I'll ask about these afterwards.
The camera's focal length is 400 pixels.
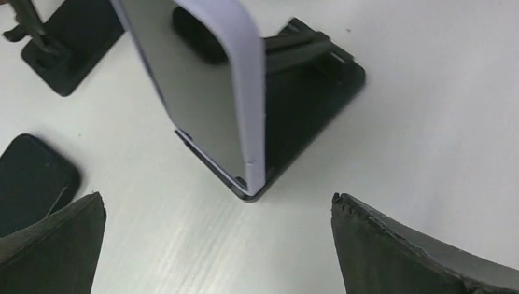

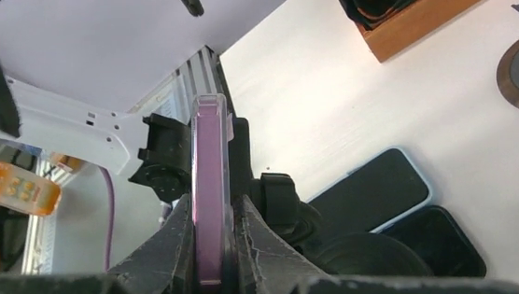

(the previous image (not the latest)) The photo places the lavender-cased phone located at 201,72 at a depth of 14 centimeters.
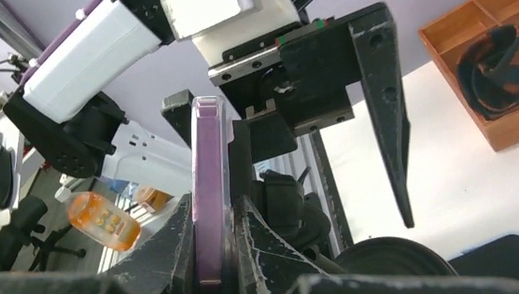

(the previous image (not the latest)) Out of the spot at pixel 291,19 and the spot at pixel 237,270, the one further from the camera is the spot at pixel 291,19.
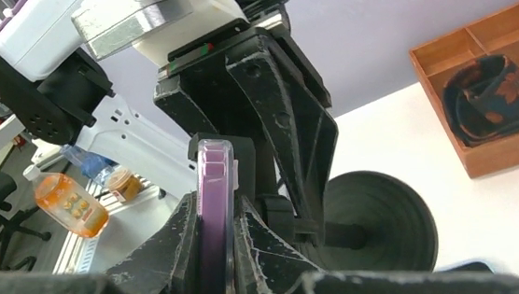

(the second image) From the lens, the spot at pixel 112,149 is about 43 centimeters away.
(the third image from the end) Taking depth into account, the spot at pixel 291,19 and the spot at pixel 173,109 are 26 centimeters apart.
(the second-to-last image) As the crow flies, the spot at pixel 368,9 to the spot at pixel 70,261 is 288 centimeters.
